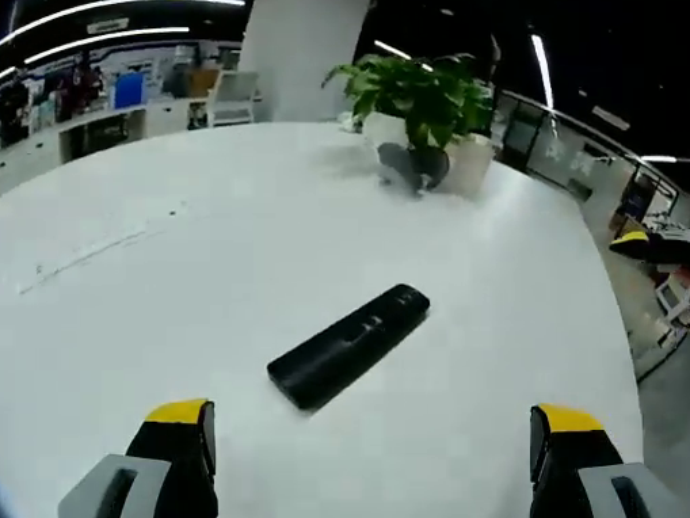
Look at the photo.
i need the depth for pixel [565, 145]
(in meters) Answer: 3.789 meters.
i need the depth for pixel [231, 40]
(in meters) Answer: 3.110 meters.
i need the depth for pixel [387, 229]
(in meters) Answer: 0.383 meters.
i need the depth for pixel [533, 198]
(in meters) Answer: 0.790 meters.
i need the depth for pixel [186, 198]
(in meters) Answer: 0.366 meters.
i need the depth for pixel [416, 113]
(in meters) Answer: 0.522 meters.
